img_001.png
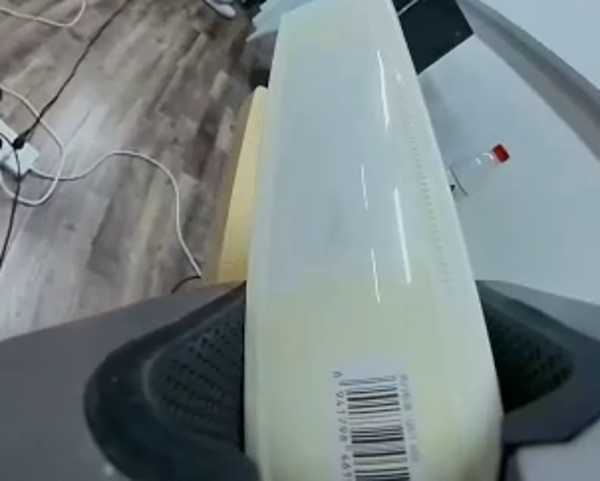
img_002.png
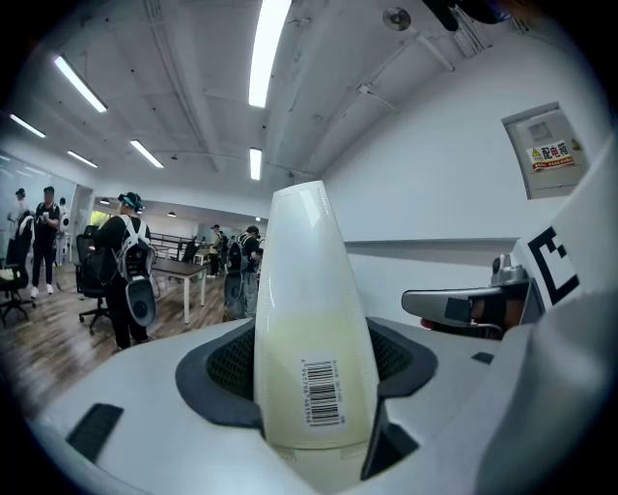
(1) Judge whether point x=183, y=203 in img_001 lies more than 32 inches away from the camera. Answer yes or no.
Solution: yes
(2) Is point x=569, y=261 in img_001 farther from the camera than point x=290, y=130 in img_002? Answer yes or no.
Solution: no
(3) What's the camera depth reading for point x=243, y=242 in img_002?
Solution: about 82 inches
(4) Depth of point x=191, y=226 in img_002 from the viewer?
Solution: about 199 inches
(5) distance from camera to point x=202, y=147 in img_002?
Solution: about 101 inches
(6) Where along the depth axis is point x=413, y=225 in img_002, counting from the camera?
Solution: about 42 inches
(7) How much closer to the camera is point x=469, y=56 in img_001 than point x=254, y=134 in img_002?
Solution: 40 inches
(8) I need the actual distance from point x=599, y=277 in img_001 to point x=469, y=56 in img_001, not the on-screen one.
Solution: about 56 inches
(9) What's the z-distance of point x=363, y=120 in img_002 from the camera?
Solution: about 61 inches
